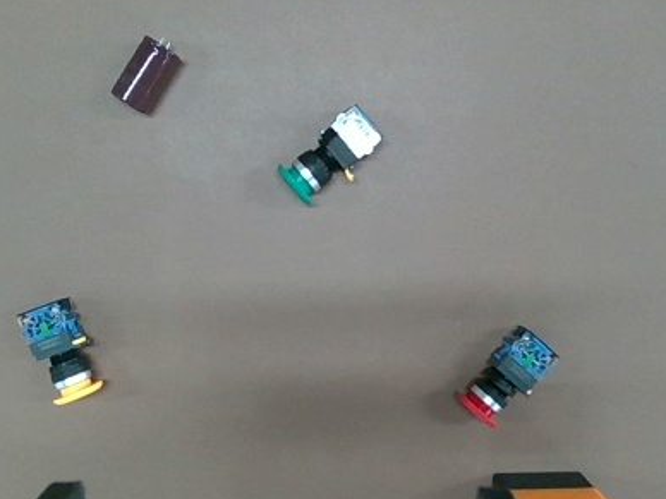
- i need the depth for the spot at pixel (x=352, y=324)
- 0.536 meters
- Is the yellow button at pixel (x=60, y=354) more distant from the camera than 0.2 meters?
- yes
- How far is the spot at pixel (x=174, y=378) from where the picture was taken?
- 0.539 meters
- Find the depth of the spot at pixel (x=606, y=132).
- 0.524 meters
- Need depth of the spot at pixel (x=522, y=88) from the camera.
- 0.520 meters
